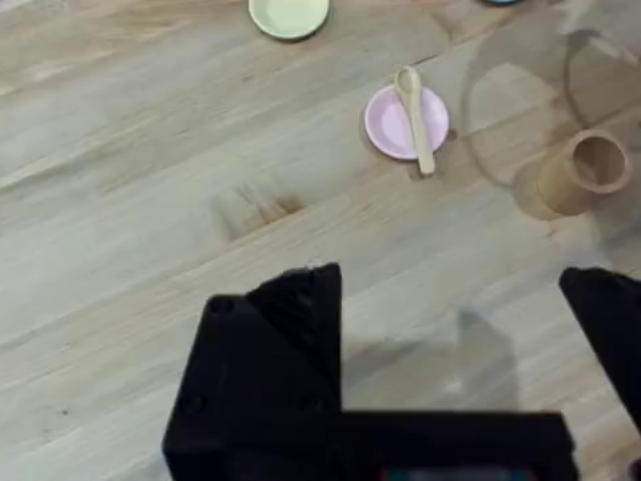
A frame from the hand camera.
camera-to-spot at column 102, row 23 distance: 19.8 in.
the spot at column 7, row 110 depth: 18.9 in.
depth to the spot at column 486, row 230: 17.3 in.
